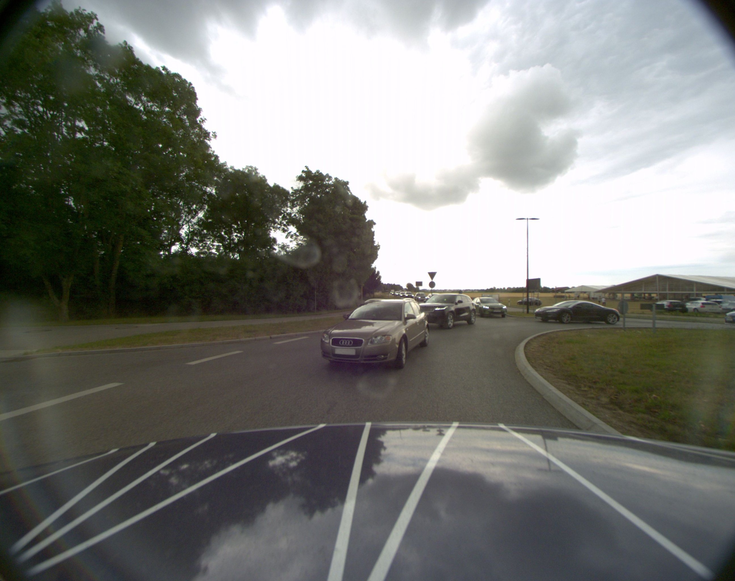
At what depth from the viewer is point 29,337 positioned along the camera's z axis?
10326 millimetres

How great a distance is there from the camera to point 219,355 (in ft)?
24.7

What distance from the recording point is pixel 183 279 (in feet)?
56.3

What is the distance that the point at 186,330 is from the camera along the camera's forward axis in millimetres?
12282

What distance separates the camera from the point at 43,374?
231 inches

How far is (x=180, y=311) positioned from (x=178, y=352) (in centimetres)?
1149

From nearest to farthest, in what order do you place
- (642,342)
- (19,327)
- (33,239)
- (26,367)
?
(26,367)
(642,342)
(33,239)
(19,327)

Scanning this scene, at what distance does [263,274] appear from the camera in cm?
1822

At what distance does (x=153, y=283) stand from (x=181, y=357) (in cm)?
1299

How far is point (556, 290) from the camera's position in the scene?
2905 cm

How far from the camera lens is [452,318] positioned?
39.7 ft

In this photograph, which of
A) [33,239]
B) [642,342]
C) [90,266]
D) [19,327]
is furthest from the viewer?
[90,266]

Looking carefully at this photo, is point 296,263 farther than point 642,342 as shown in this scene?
Yes

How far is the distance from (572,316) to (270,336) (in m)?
16.1

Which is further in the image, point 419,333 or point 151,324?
point 151,324

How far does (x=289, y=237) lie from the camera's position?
34.0m

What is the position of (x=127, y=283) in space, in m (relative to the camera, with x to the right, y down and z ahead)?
(-17.05, -0.69, 18.23)

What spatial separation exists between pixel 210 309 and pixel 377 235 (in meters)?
23.1

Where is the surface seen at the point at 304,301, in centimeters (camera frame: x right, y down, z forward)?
(-502, 64, 2020)

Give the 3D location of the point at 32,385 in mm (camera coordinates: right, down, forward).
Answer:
(-6665, 1812, 5109)

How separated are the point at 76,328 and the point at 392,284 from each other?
93.2 feet

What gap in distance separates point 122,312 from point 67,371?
54.4 ft

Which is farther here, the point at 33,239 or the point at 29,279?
the point at 29,279
